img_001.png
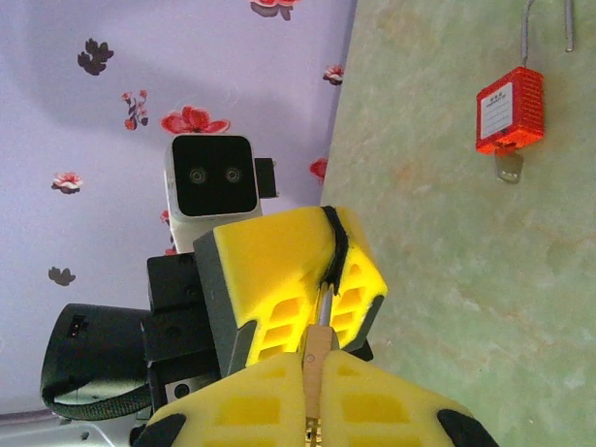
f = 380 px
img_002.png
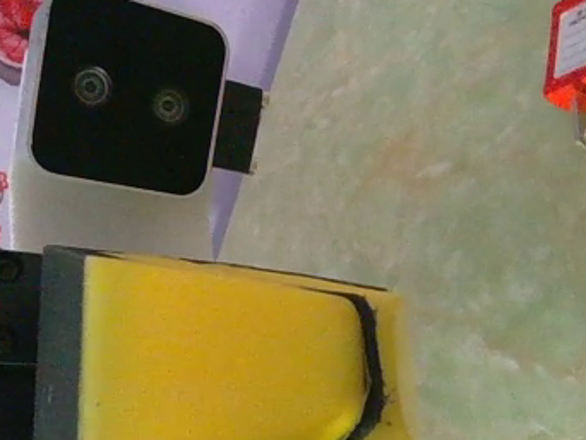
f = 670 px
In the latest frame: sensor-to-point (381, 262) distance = 15.2 in
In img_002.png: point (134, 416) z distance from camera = 3.0 in
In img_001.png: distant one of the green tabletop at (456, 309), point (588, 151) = The green tabletop at (456, 309)
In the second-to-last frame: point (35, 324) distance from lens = 26.0 in
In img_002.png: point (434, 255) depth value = 13.6 in
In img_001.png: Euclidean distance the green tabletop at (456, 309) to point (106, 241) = 23.3 in
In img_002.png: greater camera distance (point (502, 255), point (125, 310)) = Point (502, 255)
